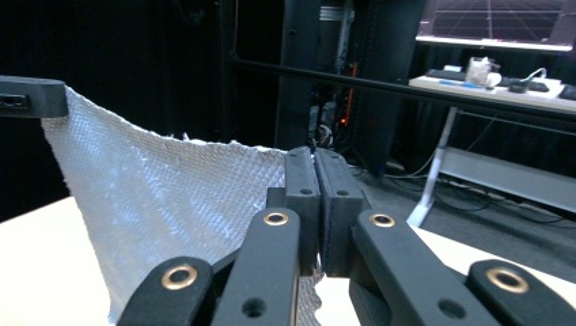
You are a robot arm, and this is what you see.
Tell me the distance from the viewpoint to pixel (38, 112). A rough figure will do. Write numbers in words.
nineteen centimetres
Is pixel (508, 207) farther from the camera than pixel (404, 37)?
yep
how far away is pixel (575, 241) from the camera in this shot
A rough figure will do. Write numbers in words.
one hundred forty-seven centimetres
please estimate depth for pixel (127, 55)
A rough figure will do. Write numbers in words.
one hundred twenty-four centimetres
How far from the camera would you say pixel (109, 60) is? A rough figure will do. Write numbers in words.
one hundred twenty centimetres
